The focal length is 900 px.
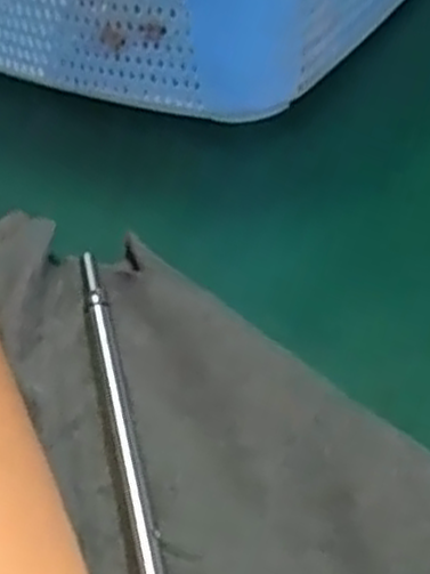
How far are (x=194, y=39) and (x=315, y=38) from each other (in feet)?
0.161

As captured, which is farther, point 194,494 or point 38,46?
point 38,46

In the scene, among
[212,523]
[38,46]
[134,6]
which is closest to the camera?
[212,523]

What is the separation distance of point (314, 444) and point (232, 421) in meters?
0.023

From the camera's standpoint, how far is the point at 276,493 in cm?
22.8

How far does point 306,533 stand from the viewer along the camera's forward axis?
217 millimetres

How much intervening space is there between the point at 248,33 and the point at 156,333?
0.393 ft

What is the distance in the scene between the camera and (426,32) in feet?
1.992

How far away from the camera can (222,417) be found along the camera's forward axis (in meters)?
0.245

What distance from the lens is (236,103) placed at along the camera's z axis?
34.8 centimetres

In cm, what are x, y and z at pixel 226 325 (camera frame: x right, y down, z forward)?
(0.3, 1.1, 26.0)

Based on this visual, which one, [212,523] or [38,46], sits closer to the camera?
[212,523]

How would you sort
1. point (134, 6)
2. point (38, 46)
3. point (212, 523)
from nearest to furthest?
point (212, 523) → point (134, 6) → point (38, 46)

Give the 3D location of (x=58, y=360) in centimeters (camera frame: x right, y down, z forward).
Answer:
(-4.6, 2.1, 26.4)

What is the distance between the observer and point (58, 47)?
355 millimetres

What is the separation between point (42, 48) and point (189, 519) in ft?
0.702

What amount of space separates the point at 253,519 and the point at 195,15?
17.8 cm

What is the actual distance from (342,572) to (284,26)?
0.194 m

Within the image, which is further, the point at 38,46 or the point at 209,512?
the point at 38,46

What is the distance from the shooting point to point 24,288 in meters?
0.274

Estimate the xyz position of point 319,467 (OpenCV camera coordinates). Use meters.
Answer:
(0.025, 0.044, 0.228)

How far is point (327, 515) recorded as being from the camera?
220 mm

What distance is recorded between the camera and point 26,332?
0.874 ft
